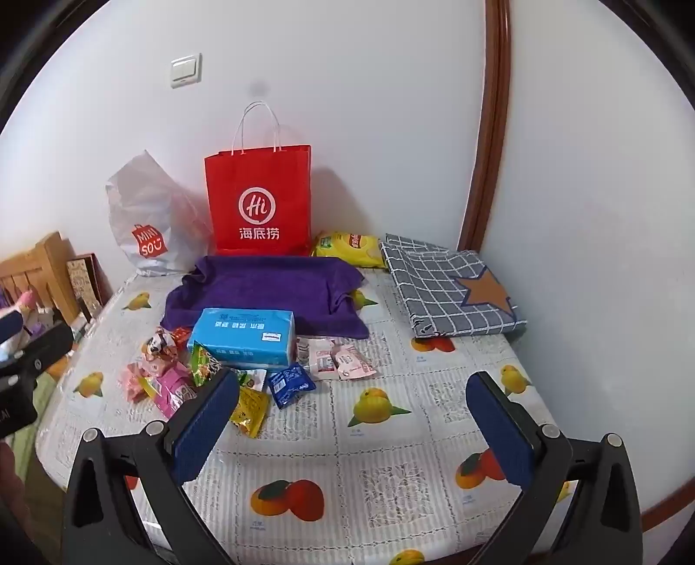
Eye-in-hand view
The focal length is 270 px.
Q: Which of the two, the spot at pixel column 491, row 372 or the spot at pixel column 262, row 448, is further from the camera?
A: the spot at pixel column 491, row 372
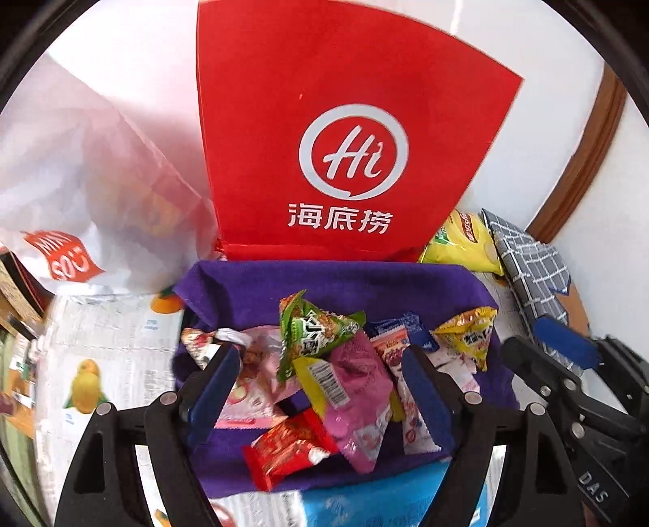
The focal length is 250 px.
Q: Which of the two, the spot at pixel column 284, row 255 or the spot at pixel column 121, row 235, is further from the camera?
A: the spot at pixel column 284, row 255
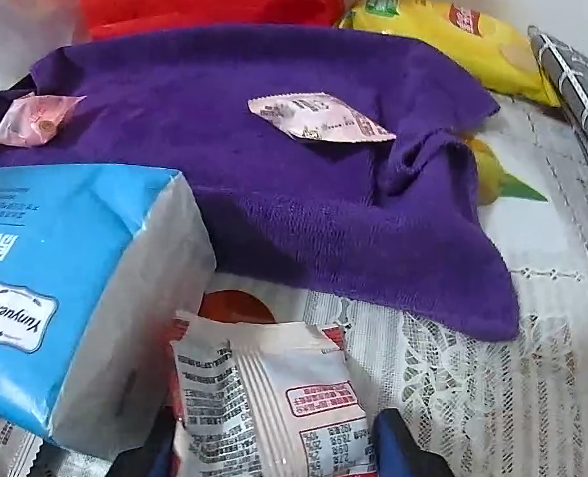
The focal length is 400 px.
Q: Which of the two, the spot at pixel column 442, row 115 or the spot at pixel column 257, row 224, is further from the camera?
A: the spot at pixel column 442, row 115
